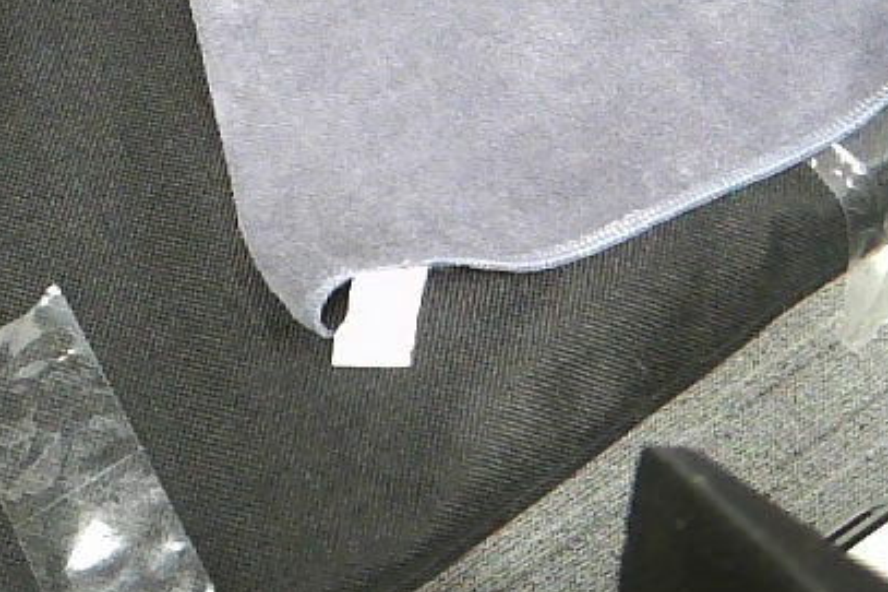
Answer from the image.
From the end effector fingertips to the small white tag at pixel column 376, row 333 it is 230 millimeters.
